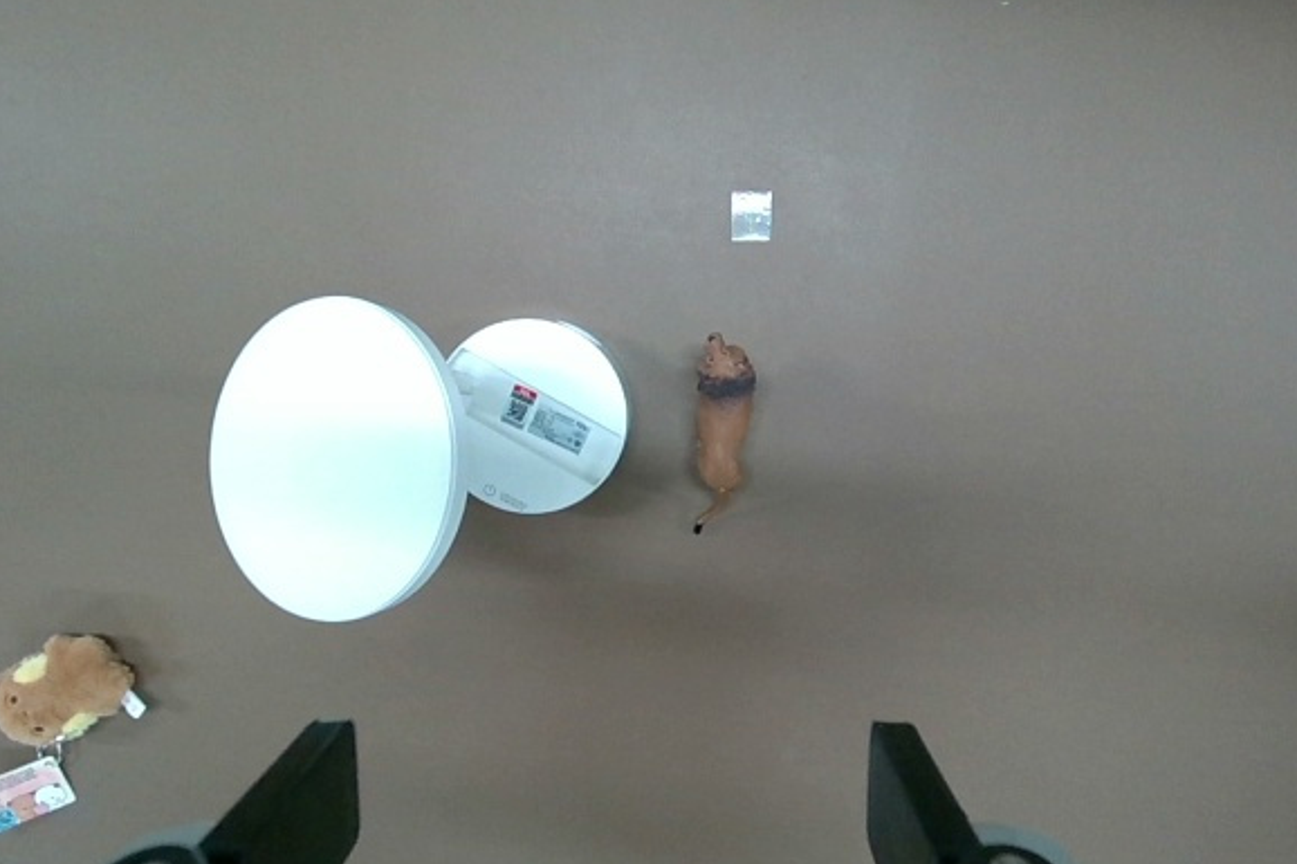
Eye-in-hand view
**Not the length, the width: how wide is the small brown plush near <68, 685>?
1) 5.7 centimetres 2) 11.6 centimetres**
1

